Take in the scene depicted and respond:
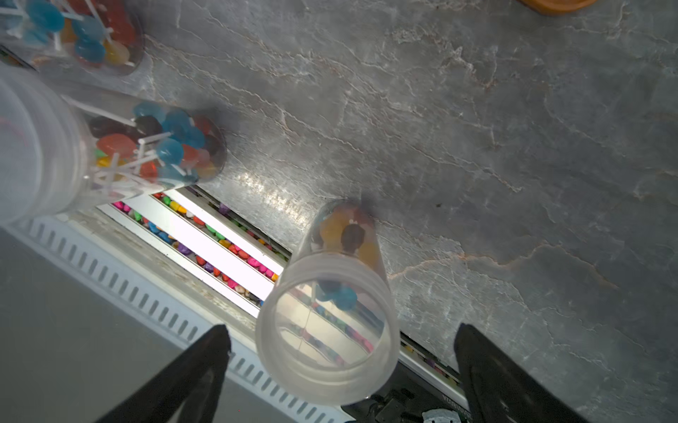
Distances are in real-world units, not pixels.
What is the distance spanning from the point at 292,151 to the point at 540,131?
0.193 m

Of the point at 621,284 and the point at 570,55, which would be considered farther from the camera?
the point at 621,284

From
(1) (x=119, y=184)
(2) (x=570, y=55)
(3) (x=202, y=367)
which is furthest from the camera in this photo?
(2) (x=570, y=55)

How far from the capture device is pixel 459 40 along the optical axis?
17.2 centimetres

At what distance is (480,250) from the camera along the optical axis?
0.201 meters

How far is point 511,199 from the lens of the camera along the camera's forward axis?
192mm

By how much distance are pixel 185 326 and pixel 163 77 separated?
0.208 meters

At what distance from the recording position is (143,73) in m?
0.187

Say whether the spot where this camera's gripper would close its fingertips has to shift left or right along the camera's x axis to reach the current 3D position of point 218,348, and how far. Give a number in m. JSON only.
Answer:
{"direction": "left", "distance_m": 0.046}

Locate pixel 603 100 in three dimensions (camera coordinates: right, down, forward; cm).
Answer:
(19.5, -7.3, 17.5)

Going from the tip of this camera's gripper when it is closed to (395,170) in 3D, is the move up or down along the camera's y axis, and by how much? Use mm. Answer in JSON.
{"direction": "up", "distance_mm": 77}

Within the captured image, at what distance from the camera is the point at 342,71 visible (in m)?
0.180

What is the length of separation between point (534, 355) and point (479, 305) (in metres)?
0.072

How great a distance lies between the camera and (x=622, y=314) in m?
0.206

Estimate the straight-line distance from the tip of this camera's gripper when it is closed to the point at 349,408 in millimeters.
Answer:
192

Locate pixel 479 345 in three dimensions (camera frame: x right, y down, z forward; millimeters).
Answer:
(48, 45, 82)

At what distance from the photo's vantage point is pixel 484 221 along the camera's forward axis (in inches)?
7.73

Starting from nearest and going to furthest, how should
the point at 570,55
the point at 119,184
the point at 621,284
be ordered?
the point at 119,184, the point at 570,55, the point at 621,284

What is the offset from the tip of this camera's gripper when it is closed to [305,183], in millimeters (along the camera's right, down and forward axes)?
(-30, -68, 102)

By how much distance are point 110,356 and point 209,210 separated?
18.2cm

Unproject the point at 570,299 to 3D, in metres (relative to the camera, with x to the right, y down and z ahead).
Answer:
(0.199, 0.076, 0.206)

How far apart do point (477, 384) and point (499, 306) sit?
6.24 inches

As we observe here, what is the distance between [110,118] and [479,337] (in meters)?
0.177

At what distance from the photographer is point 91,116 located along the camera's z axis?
0.333 ft

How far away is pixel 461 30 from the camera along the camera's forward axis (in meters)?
0.171

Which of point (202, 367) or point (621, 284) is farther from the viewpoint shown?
point (621, 284)

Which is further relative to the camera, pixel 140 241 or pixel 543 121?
pixel 140 241
